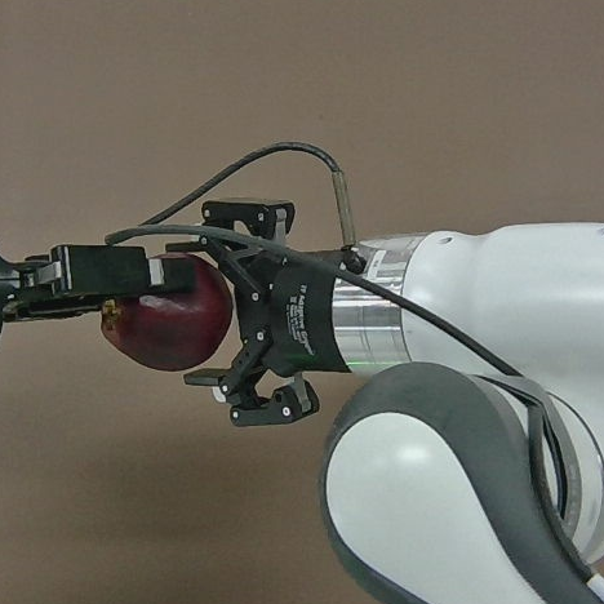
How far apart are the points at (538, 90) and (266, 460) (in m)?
0.467
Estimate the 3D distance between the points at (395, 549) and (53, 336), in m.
0.594
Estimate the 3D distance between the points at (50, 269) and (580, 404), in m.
0.300
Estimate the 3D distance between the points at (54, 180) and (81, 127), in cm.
6.0
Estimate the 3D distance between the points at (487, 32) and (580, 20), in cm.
9.9
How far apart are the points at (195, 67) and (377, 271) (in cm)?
50.4
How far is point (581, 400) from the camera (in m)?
0.426
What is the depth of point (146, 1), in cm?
92.6
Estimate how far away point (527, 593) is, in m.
0.330
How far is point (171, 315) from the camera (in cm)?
57.5
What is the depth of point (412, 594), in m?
0.357
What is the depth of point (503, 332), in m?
0.429
